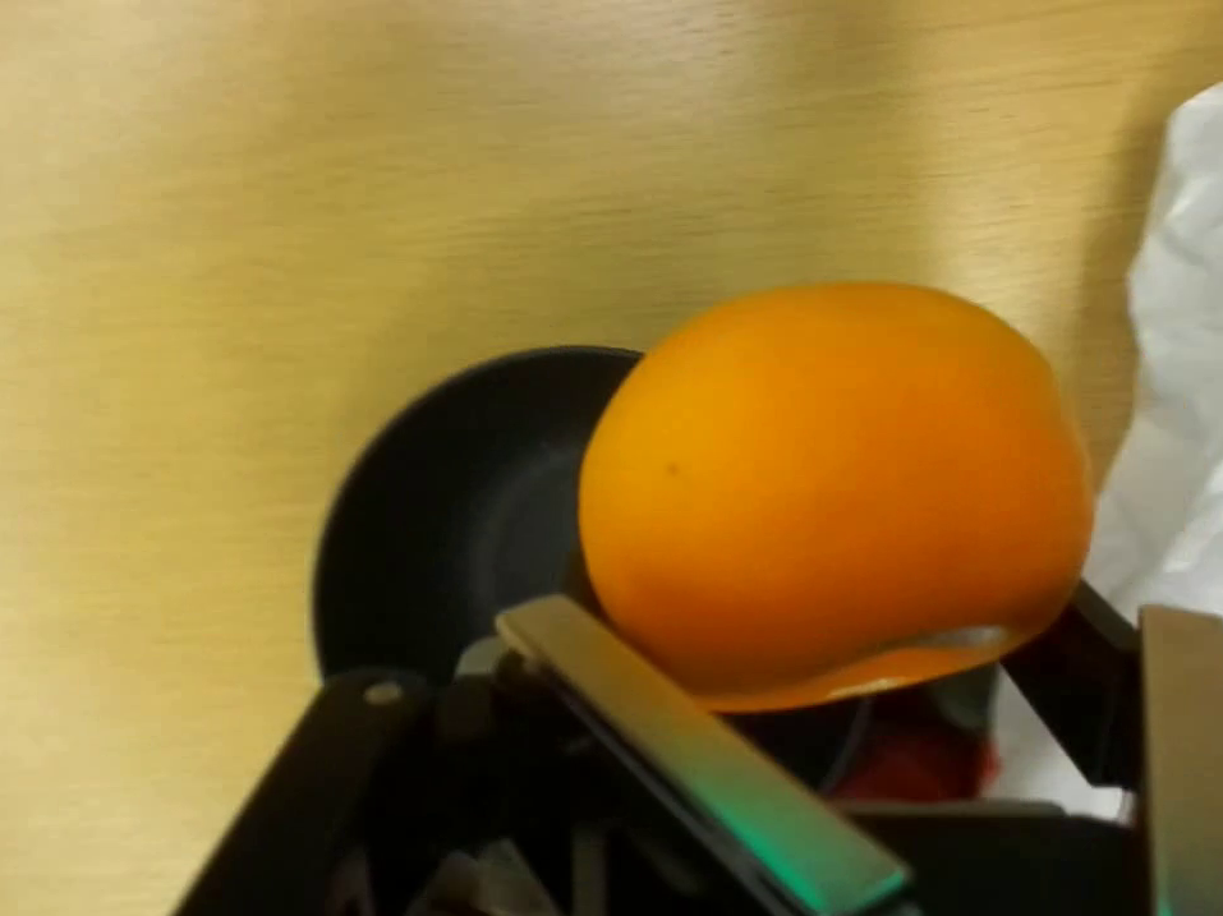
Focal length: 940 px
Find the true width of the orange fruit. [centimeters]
About 7.0 cm.
